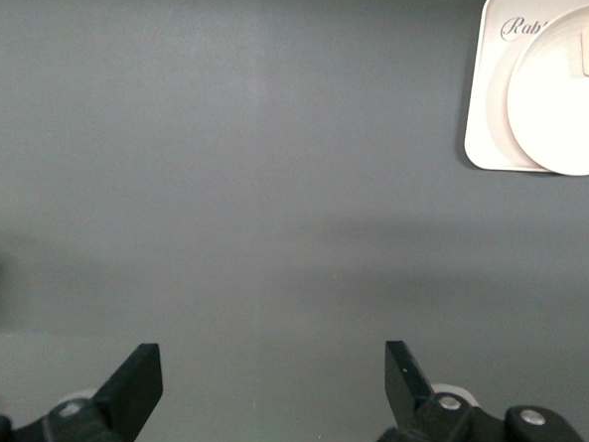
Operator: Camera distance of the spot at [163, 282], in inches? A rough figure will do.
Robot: 22
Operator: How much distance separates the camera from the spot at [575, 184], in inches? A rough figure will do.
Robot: 20
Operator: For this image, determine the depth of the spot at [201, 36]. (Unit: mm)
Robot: 484
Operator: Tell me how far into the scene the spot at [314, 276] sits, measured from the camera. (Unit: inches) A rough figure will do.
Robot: 22
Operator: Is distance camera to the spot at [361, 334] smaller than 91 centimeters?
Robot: Yes.
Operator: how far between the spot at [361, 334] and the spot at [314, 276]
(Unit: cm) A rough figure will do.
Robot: 11
